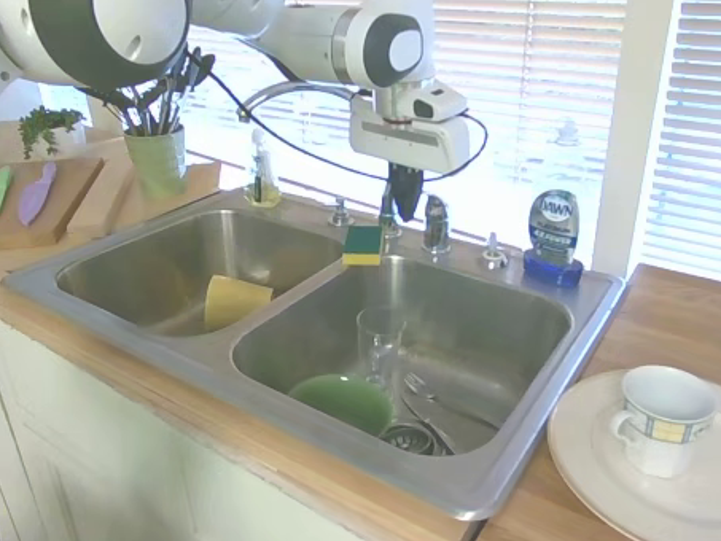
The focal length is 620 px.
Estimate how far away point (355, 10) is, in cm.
73.3
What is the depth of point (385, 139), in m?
0.89
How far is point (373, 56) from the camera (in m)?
0.71
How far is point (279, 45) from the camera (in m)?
0.75
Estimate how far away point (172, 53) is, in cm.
41.9
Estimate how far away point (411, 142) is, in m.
0.86
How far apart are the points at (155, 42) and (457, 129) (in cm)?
48.9
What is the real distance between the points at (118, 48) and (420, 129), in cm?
50.5
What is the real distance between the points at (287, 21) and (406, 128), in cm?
21.4
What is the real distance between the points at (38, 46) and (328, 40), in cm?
39.7
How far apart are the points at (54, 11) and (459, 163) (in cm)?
55.6
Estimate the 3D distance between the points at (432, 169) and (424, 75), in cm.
12.5
